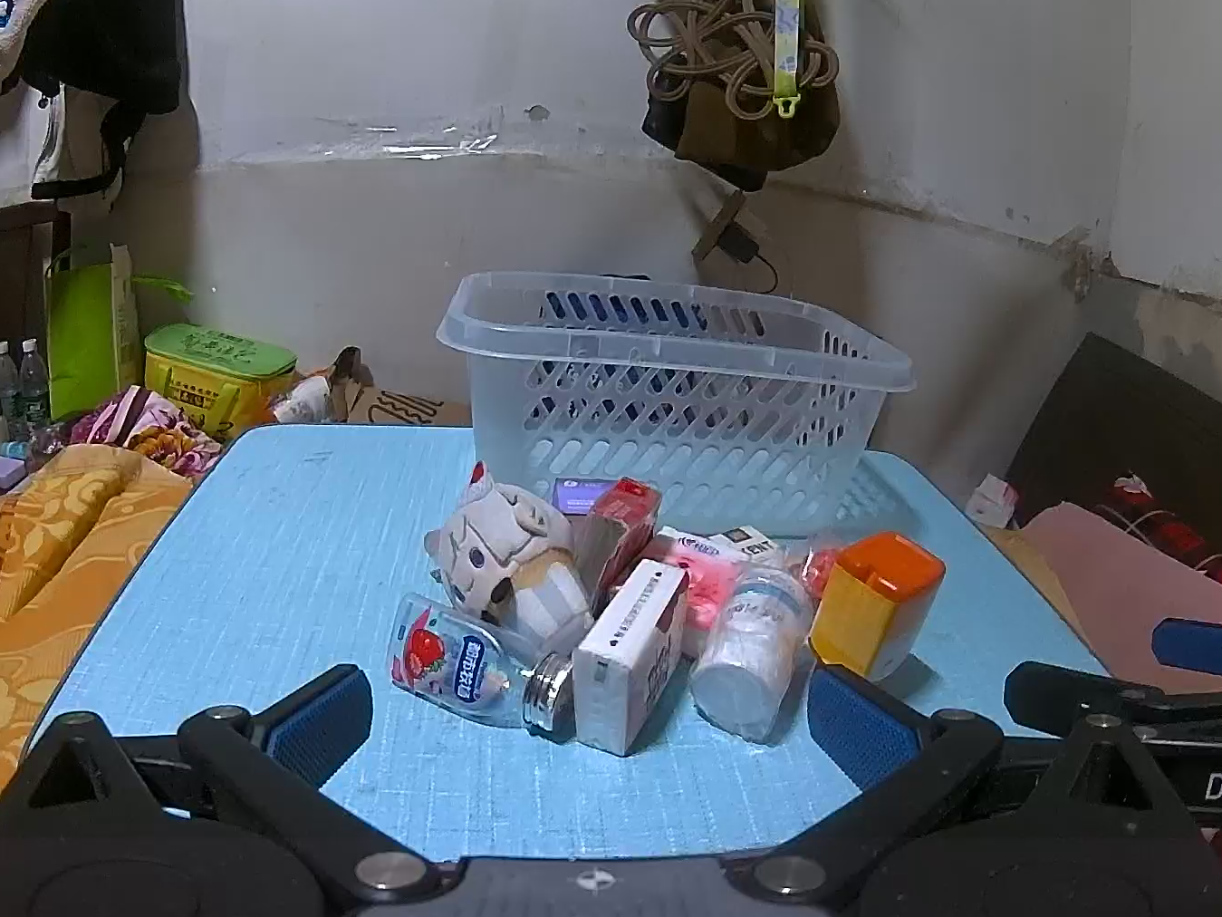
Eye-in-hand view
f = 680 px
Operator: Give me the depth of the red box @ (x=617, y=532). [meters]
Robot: 0.30 meters.
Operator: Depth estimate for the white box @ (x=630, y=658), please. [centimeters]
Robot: 24 centimeters.
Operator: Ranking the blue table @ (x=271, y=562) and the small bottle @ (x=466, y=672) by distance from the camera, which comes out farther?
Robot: The blue table.
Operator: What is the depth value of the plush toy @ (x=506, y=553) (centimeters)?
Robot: 29 centimeters.
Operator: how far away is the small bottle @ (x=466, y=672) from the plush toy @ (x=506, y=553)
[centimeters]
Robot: 5 centimeters.
